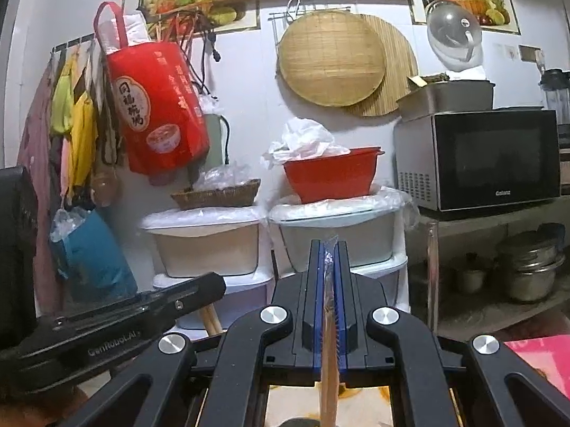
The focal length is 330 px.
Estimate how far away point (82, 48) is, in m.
0.98
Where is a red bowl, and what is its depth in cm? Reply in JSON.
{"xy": [337, 177], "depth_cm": 82.3}
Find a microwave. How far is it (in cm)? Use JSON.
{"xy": [455, 160], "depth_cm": 80.0}
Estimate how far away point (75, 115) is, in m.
0.91
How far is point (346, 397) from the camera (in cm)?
46.1
